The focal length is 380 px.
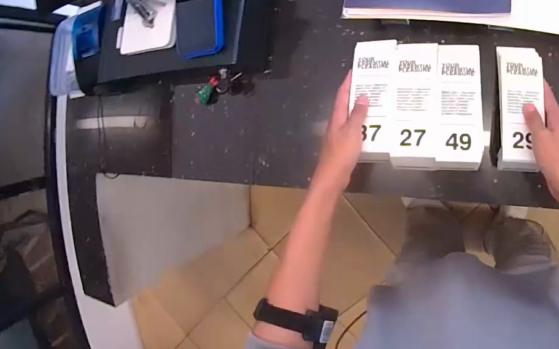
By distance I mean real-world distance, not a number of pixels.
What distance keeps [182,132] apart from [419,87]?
0.44 meters

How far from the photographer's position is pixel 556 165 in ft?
1.17

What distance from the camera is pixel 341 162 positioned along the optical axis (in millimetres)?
476

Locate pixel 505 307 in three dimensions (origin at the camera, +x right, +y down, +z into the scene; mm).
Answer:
(242, 150, 345)

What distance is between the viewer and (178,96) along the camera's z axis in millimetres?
714

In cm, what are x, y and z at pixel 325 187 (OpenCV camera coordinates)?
(5.8, 1.6, 47.0)

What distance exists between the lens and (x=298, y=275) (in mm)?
427

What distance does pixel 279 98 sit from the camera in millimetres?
632

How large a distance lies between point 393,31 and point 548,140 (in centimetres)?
28.5

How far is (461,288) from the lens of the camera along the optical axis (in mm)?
429

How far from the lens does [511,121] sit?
0.43 m

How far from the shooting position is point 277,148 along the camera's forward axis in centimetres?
63.7

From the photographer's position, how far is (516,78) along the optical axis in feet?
1.42

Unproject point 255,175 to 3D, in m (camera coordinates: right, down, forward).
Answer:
(-0.043, 0.002, 0.659)
